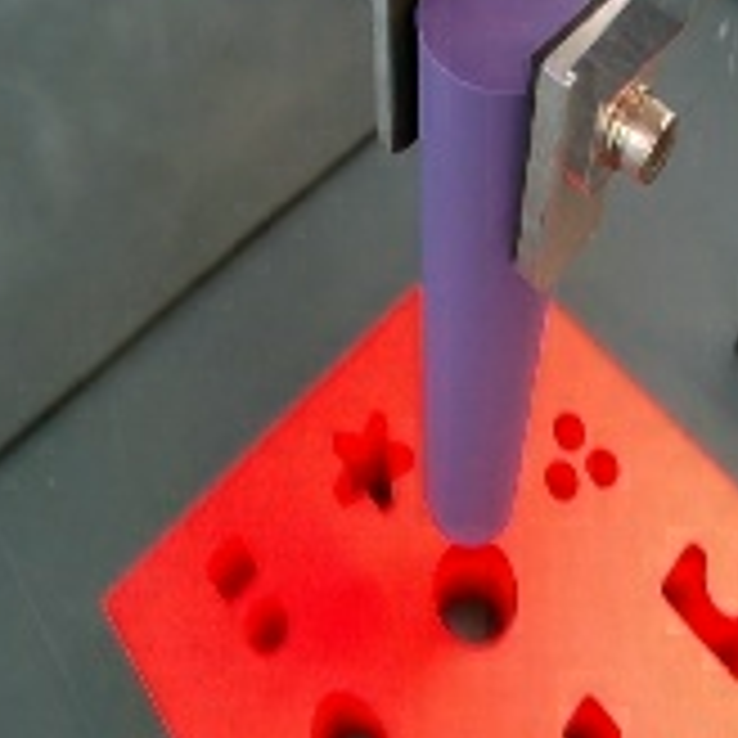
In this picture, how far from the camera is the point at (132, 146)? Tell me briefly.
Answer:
Maybe 40.9 cm.
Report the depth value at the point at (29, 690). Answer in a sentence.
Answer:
I'd say 34.5 cm.
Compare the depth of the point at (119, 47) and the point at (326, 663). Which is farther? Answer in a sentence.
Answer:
The point at (119, 47) is deeper.
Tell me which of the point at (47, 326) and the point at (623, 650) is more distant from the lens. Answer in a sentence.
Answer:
I think the point at (47, 326).
